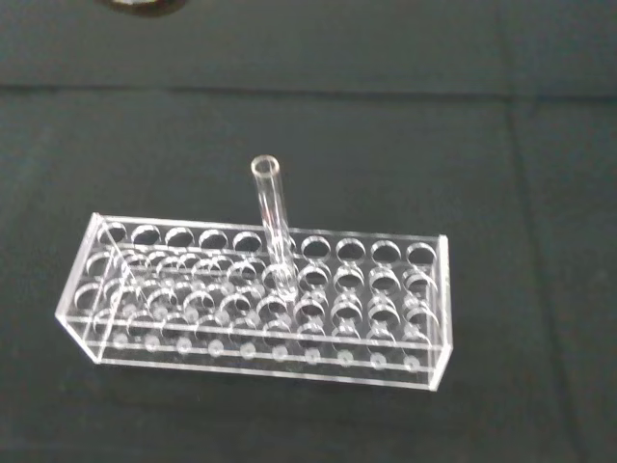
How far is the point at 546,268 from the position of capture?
47.0cm

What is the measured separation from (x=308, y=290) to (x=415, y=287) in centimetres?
8.4

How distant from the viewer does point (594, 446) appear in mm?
392

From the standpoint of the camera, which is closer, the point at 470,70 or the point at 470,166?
the point at 470,166

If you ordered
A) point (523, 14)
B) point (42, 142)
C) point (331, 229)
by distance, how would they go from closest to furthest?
point (331, 229), point (42, 142), point (523, 14)

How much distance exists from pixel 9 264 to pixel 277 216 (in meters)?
0.25

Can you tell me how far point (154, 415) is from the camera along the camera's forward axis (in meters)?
0.41

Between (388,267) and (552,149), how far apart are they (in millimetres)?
206

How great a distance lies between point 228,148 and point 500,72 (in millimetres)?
286

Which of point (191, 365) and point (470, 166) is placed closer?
point (191, 365)

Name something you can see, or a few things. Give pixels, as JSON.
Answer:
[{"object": "clear test tube", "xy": [271, 217]}, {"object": "clear plastic rack", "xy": [261, 300]}]

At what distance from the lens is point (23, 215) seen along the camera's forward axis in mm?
516

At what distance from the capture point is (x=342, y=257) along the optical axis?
1.573 feet

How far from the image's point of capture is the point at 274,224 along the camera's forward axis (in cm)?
38.1

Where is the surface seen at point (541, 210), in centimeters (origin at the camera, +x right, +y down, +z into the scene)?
(19.5, -1.8, 50.2)

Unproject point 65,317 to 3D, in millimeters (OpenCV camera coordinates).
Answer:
(-161, 56, 389)

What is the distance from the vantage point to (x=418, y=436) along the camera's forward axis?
0.40 metres

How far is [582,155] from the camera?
1.757ft
